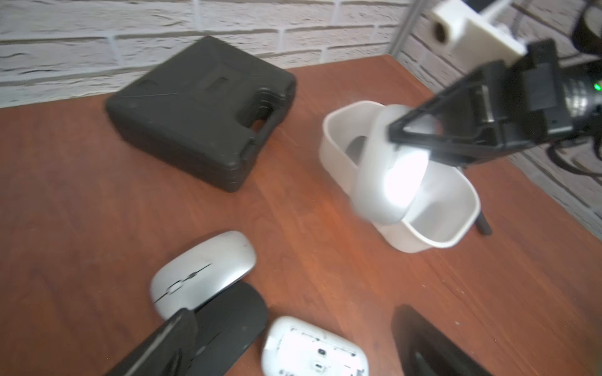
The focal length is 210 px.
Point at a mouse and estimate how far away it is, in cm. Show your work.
Location: (220, 260)
Edges: (186, 251), (215, 294)
Apparent size = sqrt((215 - 186)^2 + (294 - 251)^2) = 52 px
Actual size: about 5.5 cm
Depth = focal length * actual size / apparent size = 210 * 5.5 / 52 = 22.2 cm
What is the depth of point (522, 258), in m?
0.369
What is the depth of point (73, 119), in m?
0.312
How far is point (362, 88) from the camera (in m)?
0.530
